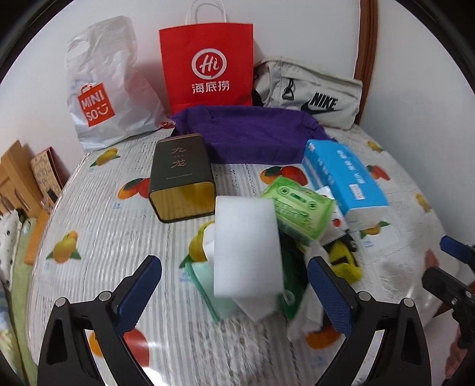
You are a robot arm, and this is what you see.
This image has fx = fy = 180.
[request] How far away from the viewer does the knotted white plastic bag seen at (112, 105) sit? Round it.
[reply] Somewhere near 0.29 metres.
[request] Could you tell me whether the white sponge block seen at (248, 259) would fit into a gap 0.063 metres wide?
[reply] Yep
